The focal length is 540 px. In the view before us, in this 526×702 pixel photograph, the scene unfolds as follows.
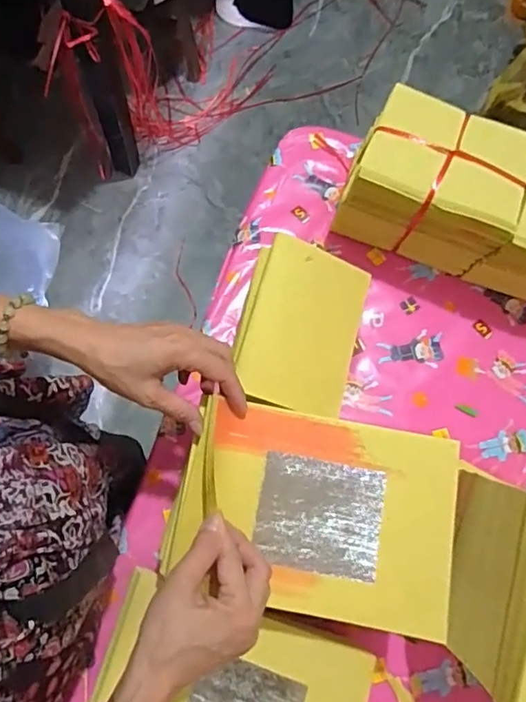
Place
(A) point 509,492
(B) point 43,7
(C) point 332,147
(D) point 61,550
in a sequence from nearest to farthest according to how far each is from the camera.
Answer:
(D) point 61,550 → (A) point 509,492 → (C) point 332,147 → (B) point 43,7

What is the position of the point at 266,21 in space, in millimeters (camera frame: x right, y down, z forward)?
(8, -957, 1543)

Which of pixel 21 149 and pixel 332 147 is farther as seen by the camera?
pixel 21 149

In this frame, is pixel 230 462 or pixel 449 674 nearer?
pixel 230 462

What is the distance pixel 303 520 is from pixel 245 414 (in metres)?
0.103

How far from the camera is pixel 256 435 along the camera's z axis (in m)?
0.475

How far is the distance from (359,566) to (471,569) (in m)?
0.112

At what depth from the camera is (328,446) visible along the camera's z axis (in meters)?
0.485

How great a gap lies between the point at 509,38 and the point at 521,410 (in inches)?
57.28

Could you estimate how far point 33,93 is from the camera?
1.245 m

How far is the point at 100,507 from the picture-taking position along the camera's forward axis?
53.4cm

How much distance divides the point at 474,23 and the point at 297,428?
1.682 metres

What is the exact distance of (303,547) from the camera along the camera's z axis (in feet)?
1.537

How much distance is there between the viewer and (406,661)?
58.8 centimetres

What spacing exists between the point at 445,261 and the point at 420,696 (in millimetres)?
468

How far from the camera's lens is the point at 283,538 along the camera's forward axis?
1.534 ft

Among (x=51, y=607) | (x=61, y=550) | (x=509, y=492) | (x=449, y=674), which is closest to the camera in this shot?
(x=51, y=607)

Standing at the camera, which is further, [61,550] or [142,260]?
[142,260]

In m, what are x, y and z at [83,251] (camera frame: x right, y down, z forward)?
(-0.489, -0.270, 1.424)

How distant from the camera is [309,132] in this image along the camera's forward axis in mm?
696

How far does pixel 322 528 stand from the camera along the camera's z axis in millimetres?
473

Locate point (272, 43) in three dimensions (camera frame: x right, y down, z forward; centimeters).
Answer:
(2.6, -90.2, 156.2)

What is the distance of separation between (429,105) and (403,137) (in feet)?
0.135
